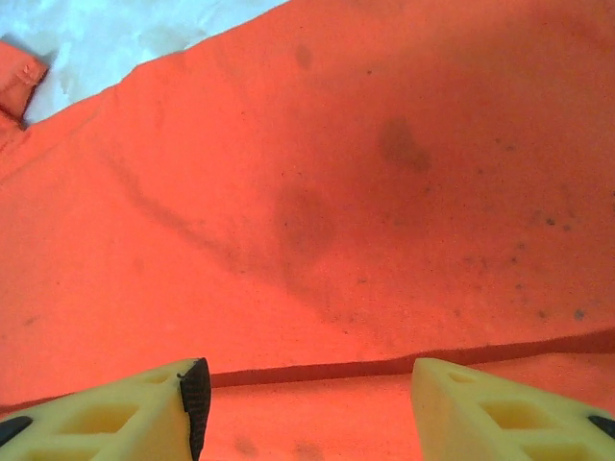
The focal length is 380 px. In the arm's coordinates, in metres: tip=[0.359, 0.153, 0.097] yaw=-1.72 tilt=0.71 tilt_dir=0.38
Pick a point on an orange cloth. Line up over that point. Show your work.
Orange cloth: pixel (344, 187)
Going straight down, the gripper lands at: (382, 337)
Gap right in the image ≈ -0.017 m
Gap up in the image ≈ 0.071 m
Image right, in the arm's axes = (cos(yaw), sin(yaw)) = (cos(-1.72), sin(-1.72)) = (-0.149, -0.989)
Image up, in the arm's axes = (-sin(yaw), cos(yaw)) = (0.989, -0.149)
Move = gap right × image right + gap up × image up = -0.017 × (-0.149, -0.989) + 0.071 × (0.989, -0.149) = (0.073, 0.006) m
Goal = tip + move = (0.359, 0.153) + (0.073, 0.006) = (0.432, 0.159) m
Distance to move = √(0.073² + 0.006²) = 0.073 m
Lined up to begin with (within 0.02 m)? 0.073 ≥ 0.02, so no
